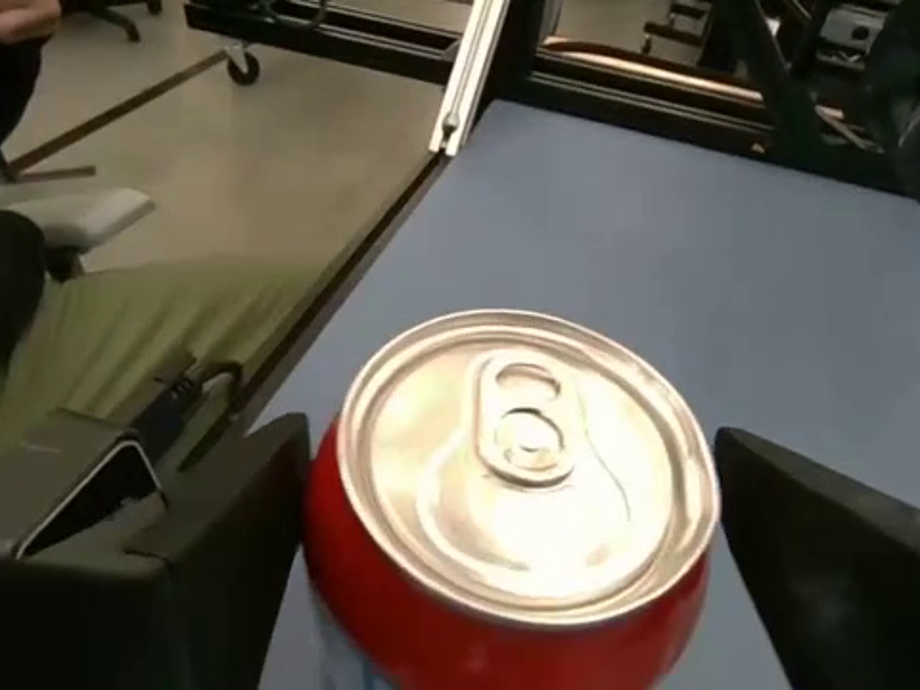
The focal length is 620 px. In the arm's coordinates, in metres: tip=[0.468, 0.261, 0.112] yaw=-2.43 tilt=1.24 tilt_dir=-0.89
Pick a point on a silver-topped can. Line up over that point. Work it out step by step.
Silver-topped can: pixel (512, 508)
Spot straight below the gripper: (523, 453)
Gap right in the picture ≈ -0.006 m
Gap up in the picture ≈ -0.024 m
Picture right, in the arm's axes = (cos(yaw), sin(yaw)) = (cos(-2.43), sin(-2.43)) = (-0.757, -0.653)
Picture up, in the arm's axes = (-sin(yaw), cos(yaw)) = (0.653, -0.757)
Move = gap right × picture right + gap up × picture up = -0.006 × (-0.757, -0.653) + (-0.024) × (0.653, -0.757) = (-0.011, 0.022) m
Target = tip + move = (0.468, 0.261) + (-0.011, 0.022) = (0.457, 0.283) m
Length of the move = √((-0.011)² + 0.022²) = 0.025 m
Lined up before the move (within 0.02 m)? 0.025 ≥ 0.02, so no
